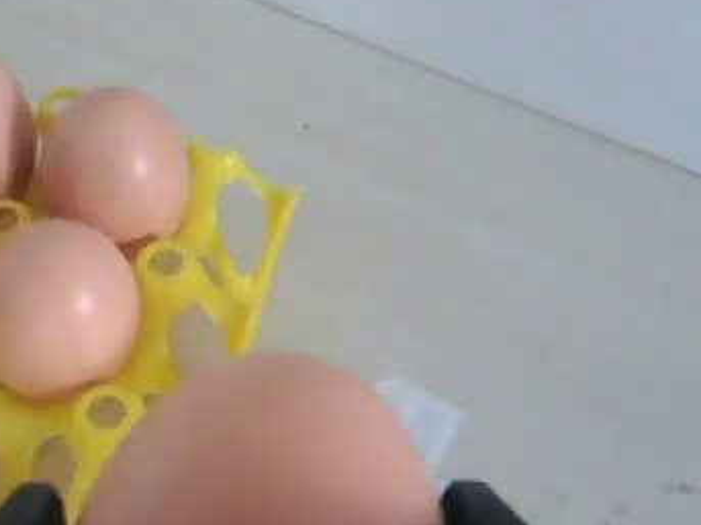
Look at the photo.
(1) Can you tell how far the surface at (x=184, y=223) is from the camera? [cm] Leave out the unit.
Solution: 29.3
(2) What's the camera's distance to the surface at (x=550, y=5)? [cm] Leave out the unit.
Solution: 35.2
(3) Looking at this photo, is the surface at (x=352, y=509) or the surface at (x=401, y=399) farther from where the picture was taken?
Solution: surface at (x=401, y=399)
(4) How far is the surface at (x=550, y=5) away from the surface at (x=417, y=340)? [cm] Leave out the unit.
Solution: 12.5
